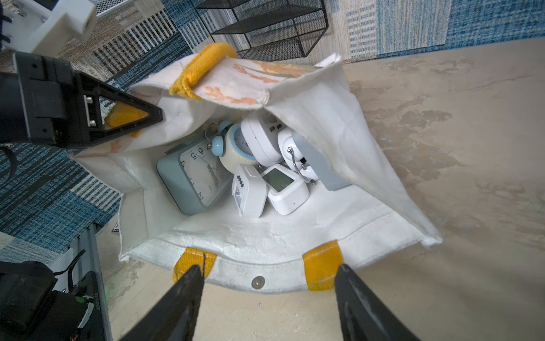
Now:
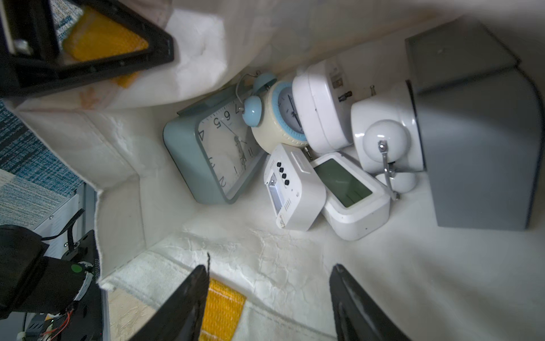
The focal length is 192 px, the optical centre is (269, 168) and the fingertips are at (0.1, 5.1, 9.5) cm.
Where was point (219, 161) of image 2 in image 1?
[197, 181]
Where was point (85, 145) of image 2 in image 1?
[111, 173]
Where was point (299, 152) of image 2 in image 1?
[251, 167]
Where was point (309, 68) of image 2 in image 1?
[248, 114]
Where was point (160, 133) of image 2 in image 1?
[155, 166]
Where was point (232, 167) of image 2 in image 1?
[207, 186]
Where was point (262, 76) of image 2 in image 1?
[223, 123]
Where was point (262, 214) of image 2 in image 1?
[231, 215]
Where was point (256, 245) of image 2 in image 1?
[225, 230]
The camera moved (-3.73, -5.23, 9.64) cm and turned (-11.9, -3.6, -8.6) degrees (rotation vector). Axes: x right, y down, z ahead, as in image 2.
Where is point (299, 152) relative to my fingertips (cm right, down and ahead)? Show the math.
Same point in image 1: (251, 167)
Lens distortion: small
With the camera's turn undone = (251, 167) rotated by (11.9, 3.6, 8.6) degrees = (266, 125)
Parallax in x = 266 - 299 = -33 px
Pixels from centre = 266 - 269 = -3 px
Depth = (focal length * move right - pixels from centre * move ahead) / parallax = (192 * (-3.73) - (-3) * 9.64) / (-33) = (-716.16 - (-28.92)) / (-33) = -687.24 / (-33) = 20.8 cm
Right of the camera = (x - centre x) * depth / focal length = (299 - 269) * 20.8 / 192 = 3.2 cm
Down from the camera = (y - centre y) * depth / focal length = (152 - 168) * 20.8 / 192 = -1.7 cm
From the fingertips = (right, down, depth) - fingertips = (3.2, -1.7, 20.8) - (0.1, 5.1, 9.5) = (3.1, -6.8, 11.3) cm
Between the fingers? no
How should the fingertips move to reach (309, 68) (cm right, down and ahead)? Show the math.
Same point in image 1: (248, 114)
Lens distortion: small
With the camera's turn undone = (248, 114) rotated by (11.9, 3.6, 8.6) degrees = (271, 66)
Parallax in x = 271 - 309 = -38 px
Pixels from centre = 271 - 269 = 2 px
Depth = (focal length * move right - pixels from centre * move ahead) / parallax = (192 * (-3.73) - 2 * 9.64) / (-38) = (-716.16 - 19.28) / (-38) = -735.44 / (-38) = 19.4 cm
Right of the camera ≈ 4.0 cm
Down from the camera ≈ -9.4 cm
From the fingertips = (right, down, depth) - fingertips = (4.0, -9.4, 19.4) - (0.1, 5.1, 9.5) = (3.9, -14.5, 9.9) cm
Between the fingers? no
